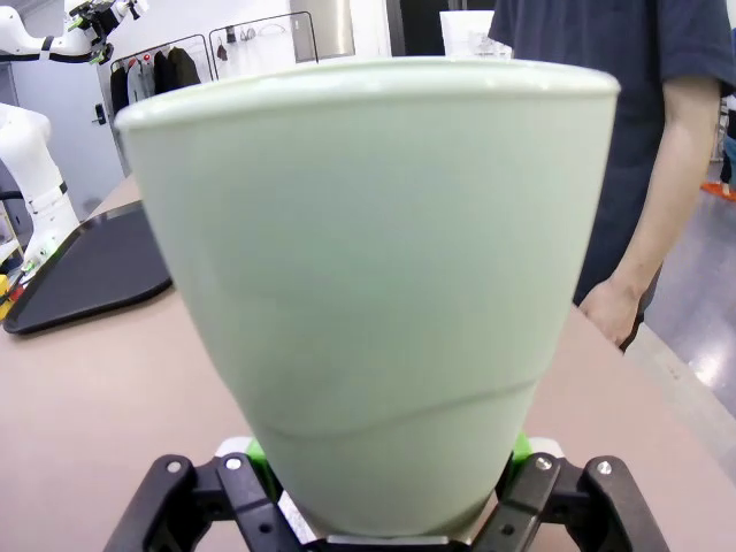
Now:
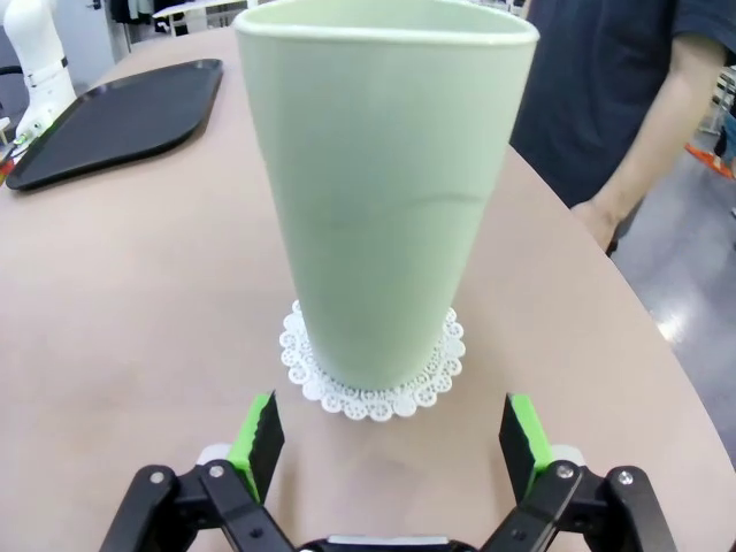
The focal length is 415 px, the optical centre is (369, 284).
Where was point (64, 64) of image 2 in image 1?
[64, 190]
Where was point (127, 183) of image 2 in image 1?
[115, 333]
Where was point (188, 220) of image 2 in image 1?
[172, 379]
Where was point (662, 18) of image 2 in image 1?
[649, 64]
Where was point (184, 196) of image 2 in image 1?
[169, 349]
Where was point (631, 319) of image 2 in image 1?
[665, 434]
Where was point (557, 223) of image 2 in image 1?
[571, 335]
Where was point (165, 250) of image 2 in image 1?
[149, 414]
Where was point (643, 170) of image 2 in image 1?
[658, 236]
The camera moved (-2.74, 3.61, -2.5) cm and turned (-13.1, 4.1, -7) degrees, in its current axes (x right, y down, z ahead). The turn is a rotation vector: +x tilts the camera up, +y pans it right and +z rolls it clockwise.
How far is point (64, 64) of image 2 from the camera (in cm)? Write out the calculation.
In image 1: (64, 190)
Lens distortion: too large to triangulate
Estimated depth ≈ 65.8 cm
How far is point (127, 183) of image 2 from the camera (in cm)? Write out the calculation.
In image 1: (115, 333)
Lens distortion: too large to triangulate
Estimated depth ≈ 33.0 cm
